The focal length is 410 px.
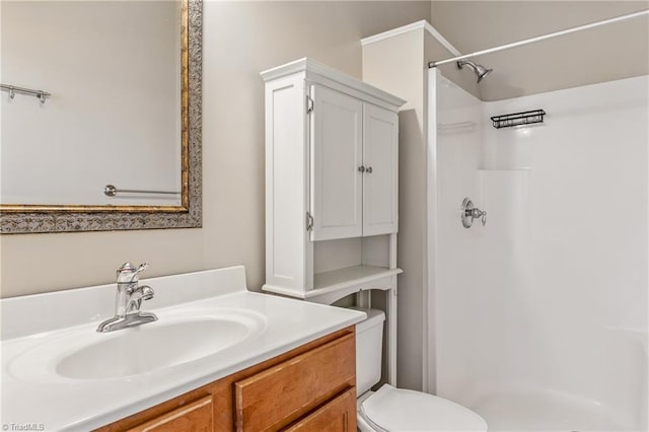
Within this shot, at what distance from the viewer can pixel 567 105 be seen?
2408 millimetres

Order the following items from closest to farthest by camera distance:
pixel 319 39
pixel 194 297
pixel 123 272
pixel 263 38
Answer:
pixel 123 272 → pixel 194 297 → pixel 263 38 → pixel 319 39

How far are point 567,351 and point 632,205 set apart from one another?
0.89 metres

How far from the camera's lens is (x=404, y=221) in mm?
2057

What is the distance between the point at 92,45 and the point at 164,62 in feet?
0.70

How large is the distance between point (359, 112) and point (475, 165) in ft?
3.69

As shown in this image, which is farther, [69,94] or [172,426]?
[69,94]

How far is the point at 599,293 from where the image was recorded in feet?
7.55

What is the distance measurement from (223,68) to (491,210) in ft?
6.09

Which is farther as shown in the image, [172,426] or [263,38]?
[263,38]

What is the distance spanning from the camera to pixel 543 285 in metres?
2.48

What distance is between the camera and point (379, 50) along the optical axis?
2.12 metres

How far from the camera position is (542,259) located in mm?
2494

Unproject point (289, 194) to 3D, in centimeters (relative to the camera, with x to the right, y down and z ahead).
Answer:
(-13, -8, 150)

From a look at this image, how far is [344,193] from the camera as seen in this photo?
1641mm

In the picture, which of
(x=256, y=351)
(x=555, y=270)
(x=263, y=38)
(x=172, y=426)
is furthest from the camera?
(x=555, y=270)

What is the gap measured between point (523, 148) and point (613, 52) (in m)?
0.67

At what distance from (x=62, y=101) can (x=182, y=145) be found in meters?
0.35

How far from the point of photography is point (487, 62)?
2.64m

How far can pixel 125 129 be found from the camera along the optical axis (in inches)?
47.2

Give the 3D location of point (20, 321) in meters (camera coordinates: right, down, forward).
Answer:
(-0.71, 0.25, 0.97)

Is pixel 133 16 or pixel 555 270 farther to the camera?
pixel 555 270

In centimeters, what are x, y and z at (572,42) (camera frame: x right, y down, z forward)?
(144, -101, 241)
